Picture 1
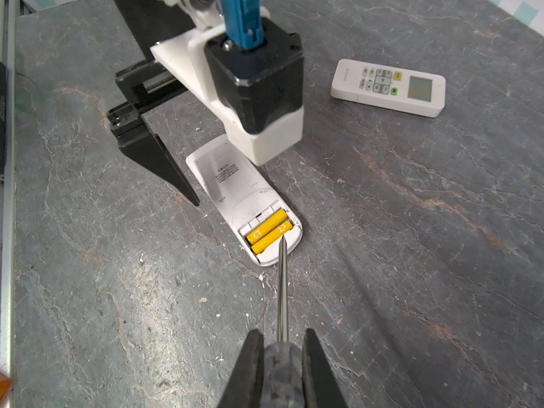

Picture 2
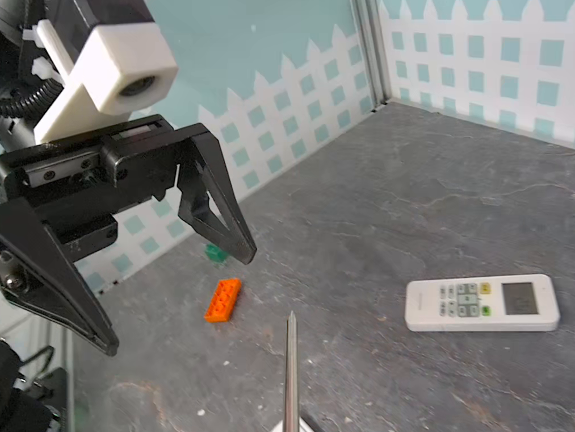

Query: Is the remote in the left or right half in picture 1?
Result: Right.
